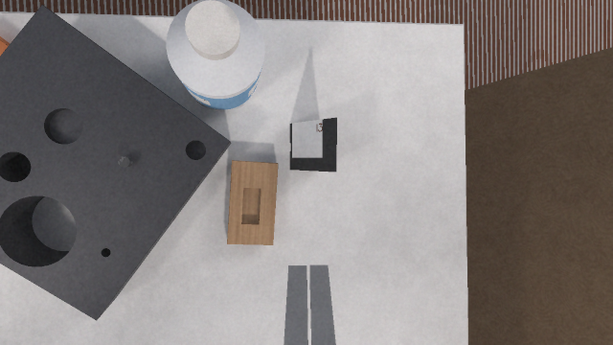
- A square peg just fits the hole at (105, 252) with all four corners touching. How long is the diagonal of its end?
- Roughly 0.7cm
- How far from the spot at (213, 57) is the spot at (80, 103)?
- Roughly 12.6cm
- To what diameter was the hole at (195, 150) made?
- Roughly 1.5cm
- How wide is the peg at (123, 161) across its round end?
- Roughly 0.8cm
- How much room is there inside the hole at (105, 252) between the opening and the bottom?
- Roughly 1.0cm
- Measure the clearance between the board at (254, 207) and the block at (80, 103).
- Roughly 0.9cm
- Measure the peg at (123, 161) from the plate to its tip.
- Roughly 1.0cm
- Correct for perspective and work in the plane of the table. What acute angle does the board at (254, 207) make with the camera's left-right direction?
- Roughly 86 deg
